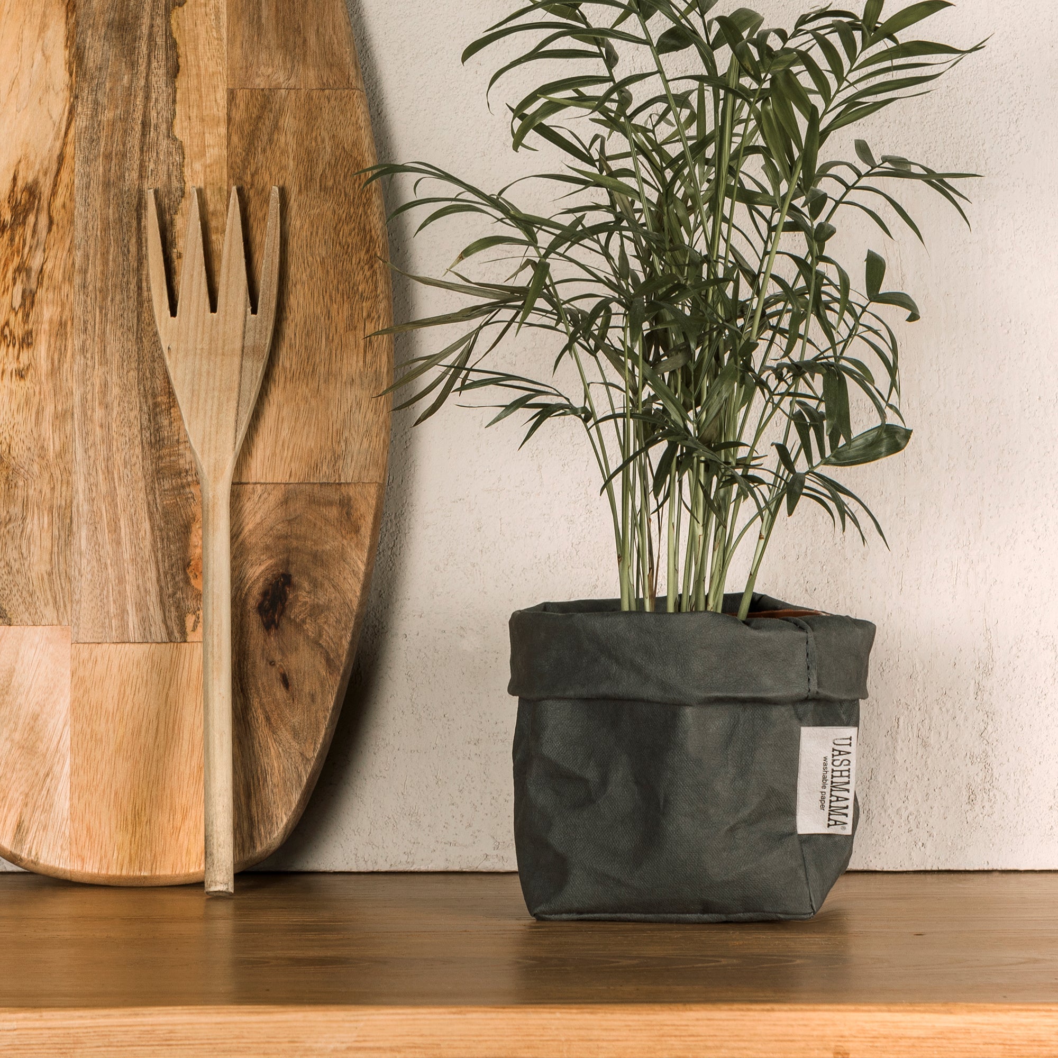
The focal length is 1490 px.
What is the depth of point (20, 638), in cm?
68.6
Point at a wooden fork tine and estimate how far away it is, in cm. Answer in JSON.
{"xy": [270, 274], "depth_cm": 69.0}
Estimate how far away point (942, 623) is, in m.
0.724
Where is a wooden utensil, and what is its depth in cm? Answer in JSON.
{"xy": [216, 441], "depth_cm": 67.3}
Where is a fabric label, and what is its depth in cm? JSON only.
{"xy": [826, 781], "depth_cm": 59.8}
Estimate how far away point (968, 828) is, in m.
0.719
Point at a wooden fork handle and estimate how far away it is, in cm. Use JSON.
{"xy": [217, 687], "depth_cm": 64.8}
